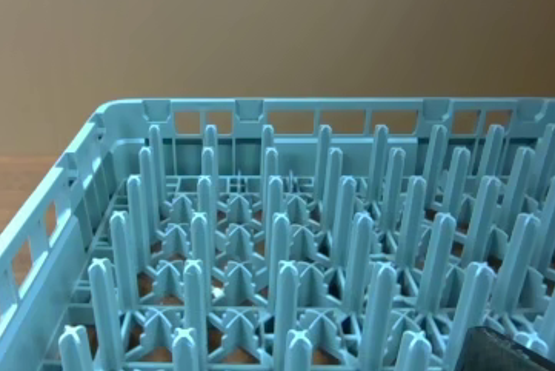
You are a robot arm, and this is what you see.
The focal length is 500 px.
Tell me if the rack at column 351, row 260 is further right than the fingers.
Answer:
Yep
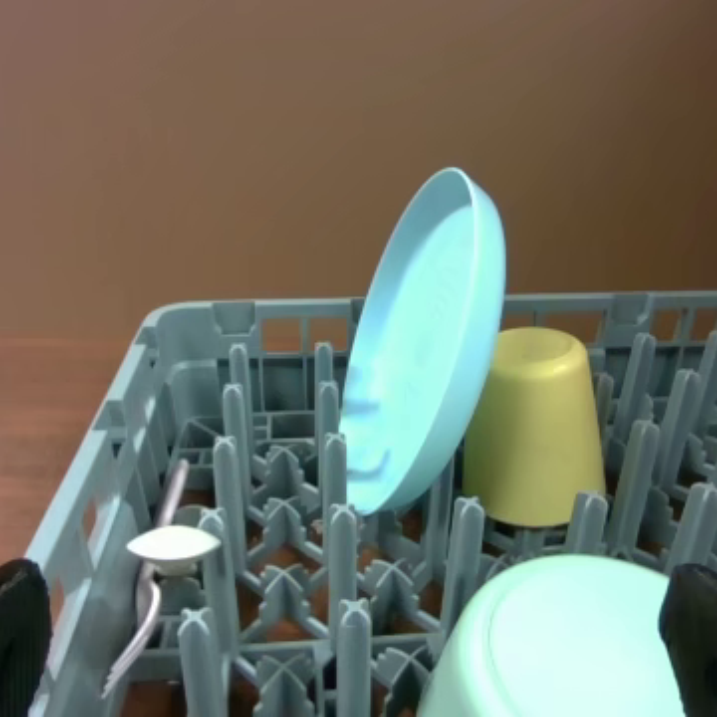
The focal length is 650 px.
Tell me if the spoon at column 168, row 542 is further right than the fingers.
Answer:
Nope
